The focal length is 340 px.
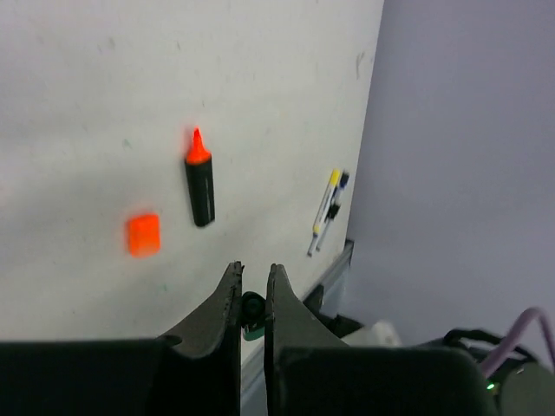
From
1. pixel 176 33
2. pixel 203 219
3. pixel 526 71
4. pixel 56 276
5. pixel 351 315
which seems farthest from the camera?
pixel 351 315

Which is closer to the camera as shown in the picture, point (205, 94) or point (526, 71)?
point (205, 94)

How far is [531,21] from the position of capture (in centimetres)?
57.4

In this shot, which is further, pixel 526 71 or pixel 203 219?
pixel 526 71

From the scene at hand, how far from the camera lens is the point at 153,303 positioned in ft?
1.059

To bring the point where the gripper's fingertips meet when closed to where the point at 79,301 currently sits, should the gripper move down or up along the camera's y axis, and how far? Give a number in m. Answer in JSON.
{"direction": "down", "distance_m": 0.044}

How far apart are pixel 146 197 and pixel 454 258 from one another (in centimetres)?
72.2

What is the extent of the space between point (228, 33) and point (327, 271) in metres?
0.591

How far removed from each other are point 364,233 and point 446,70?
0.413 meters

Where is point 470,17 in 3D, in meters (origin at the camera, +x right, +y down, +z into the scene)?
(0.345, -0.355, 0.615)

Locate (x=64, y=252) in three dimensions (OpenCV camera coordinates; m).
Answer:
(-0.151, 0.029, 0.232)

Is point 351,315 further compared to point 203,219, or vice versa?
point 351,315

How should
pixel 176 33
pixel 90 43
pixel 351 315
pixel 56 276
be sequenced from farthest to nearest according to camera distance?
pixel 351 315 → pixel 176 33 → pixel 56 276 → pixel 90 43

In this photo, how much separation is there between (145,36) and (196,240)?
19.2cm

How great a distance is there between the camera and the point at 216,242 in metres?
0.382

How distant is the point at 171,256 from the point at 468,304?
74.2cm

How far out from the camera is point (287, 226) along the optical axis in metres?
0.536

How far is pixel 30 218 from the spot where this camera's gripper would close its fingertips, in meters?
0.160

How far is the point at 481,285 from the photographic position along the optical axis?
76.3 centimetres

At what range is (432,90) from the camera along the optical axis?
68.5 centimetres

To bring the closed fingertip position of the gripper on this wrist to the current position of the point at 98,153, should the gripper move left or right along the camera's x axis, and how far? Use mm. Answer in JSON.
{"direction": "left", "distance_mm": 120}

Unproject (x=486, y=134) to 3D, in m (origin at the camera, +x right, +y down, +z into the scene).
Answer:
(0.402, -0.151, 0.663)

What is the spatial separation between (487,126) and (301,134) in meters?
0.415

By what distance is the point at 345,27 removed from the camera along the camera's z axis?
20.54 inches

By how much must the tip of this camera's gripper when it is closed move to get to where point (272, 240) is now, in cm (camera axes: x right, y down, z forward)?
(-0.7, 2.0, 35.4)

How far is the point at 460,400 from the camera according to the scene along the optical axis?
0.101 feet

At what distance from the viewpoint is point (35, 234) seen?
21.2 centimetres
